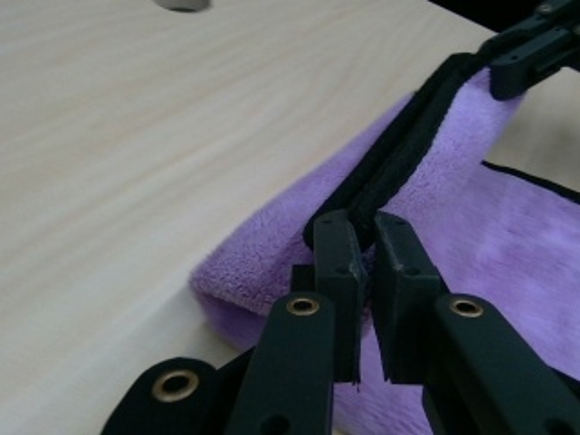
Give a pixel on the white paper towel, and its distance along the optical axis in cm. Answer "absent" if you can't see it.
absent
Depth reading at the spot at [42, 131]? I need it in cm. Tell me briefly.
About 23.2 cm.
Is the spot at [435, 58] nearer to the camera than the towel at [539, 272], or the other way round? Answer in a sentence. Answer "absent" if you can't see it.
The towel at [539, 272] is closer.
